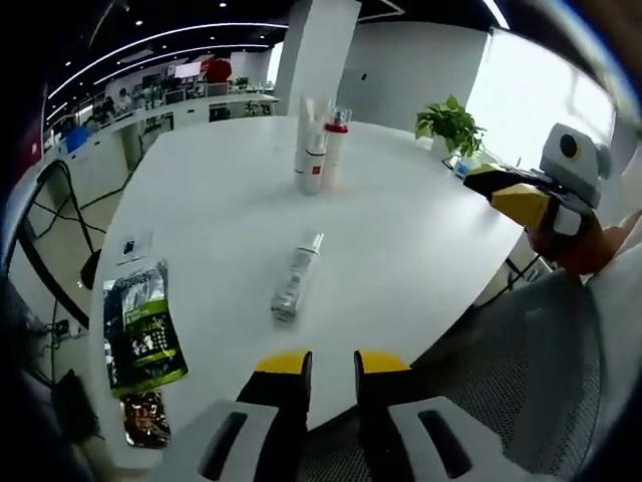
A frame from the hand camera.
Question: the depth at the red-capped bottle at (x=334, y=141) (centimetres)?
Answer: Around 36 centimetres.

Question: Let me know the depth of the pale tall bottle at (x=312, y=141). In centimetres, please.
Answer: It's roughly 33 centimetres from the lens.

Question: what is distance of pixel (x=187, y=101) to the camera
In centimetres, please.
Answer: 181 centimetres from the camera.

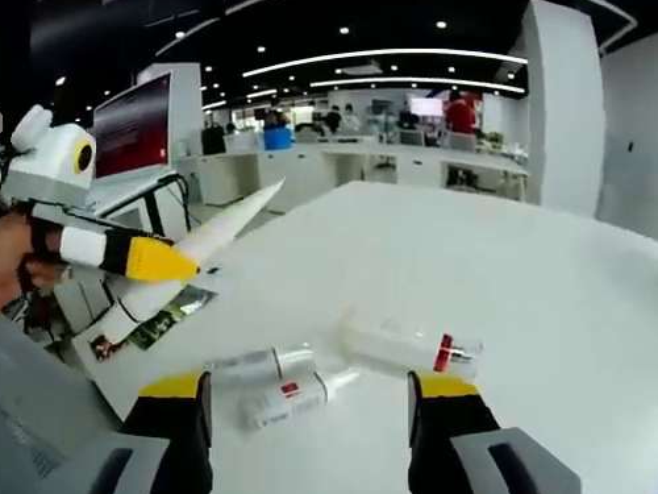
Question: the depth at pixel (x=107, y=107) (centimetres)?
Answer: Around 51 centimetres.

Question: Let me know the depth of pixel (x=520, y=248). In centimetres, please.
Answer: It's roughly 55 centimetres from the lens.

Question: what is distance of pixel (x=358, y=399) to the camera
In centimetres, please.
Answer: 25 centimetres from the camera.

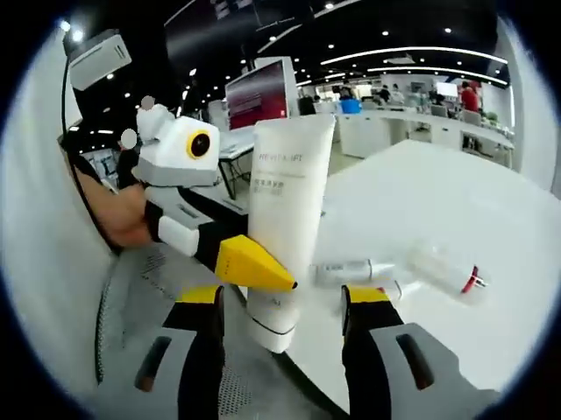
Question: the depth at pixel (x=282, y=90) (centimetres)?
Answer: Around 50 centimetres.

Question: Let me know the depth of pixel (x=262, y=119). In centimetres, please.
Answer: It's roughly 60 centimetres from the lens.

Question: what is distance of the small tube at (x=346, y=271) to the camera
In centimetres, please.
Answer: 24 centimetres from the camera.

